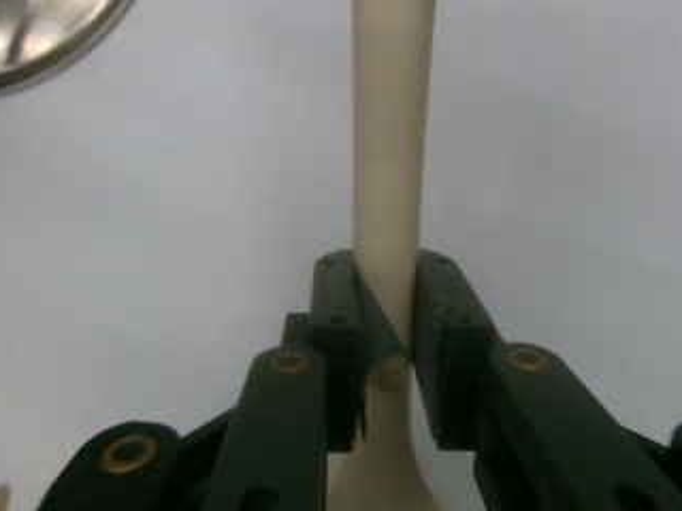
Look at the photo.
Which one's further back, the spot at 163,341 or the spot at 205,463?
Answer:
the spot at 163,341
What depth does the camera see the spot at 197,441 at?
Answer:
about 65 mm
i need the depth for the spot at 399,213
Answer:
about 90 mm
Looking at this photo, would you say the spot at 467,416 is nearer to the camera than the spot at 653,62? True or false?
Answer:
true
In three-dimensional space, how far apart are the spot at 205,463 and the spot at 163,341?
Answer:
about 109 mm
